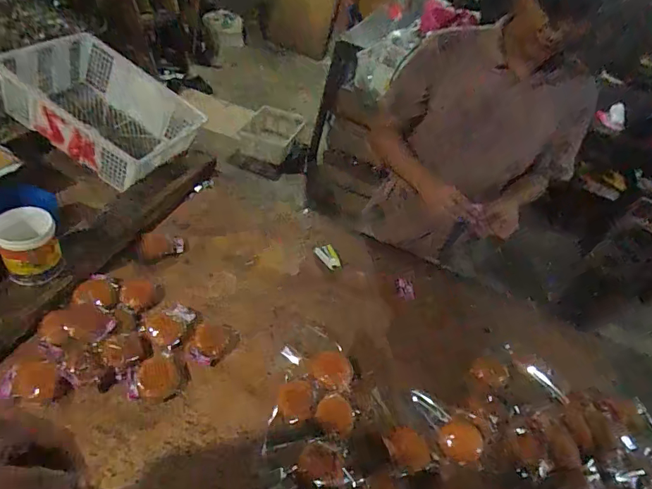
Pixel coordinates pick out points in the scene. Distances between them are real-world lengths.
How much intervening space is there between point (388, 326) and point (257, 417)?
0.43 m

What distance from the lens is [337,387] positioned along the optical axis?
941mm

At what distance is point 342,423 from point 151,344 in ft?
1.41

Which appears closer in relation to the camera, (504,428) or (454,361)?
(504,428)

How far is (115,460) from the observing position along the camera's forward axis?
30.42 inches

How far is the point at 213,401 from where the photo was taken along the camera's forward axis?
0.90 meters

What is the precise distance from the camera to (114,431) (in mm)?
802

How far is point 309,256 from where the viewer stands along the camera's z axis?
1.21 m

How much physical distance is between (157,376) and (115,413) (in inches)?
3.80

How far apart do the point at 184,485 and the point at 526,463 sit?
66.0 centimetres

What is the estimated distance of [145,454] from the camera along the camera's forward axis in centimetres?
79.7

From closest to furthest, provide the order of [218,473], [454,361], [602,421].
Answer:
1. [218,473]
2. [602,421]
3. [454,361]

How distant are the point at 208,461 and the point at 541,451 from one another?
0.66 meters

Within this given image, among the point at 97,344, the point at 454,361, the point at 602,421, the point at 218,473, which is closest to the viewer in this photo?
the point at 218,473

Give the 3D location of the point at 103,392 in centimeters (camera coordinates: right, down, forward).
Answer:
(-42.9, 28.6, 83.8)

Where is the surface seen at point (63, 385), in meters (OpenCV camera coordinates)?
(-0.504, 0.270, 0.828)

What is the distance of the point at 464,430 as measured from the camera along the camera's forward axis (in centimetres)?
91.7

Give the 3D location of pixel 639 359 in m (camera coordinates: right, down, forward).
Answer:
(0.850, 0.314, 1.225)

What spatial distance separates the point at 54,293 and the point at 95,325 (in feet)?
0.42

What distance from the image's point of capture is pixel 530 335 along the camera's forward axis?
1235 mm

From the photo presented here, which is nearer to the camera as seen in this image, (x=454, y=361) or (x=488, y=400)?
(x=488, y=400)

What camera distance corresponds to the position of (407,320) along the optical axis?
45.41 inches
